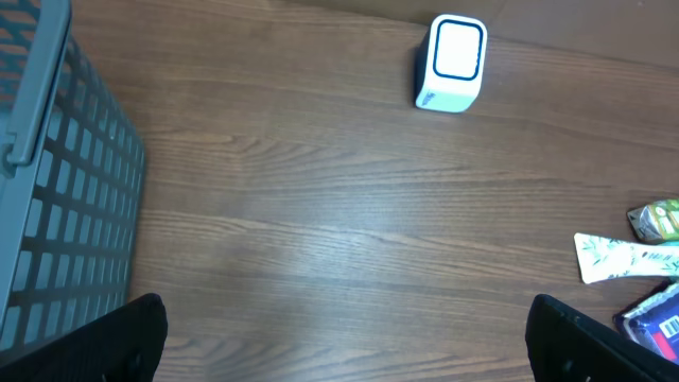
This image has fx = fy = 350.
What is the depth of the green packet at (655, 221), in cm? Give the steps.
Actual size ≈ 5.9 cm
Edges: (652, 204), (660, 242)
Size in the image = sqrt((660 - 652)^2 + (242 - 204)^2) = 39 px
Depth = focal length * actual size / size in the image = 350 * 5.9 / 39 = 52.9 cm
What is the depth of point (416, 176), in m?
0.54
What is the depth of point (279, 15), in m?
0.57
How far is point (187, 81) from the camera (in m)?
0.53
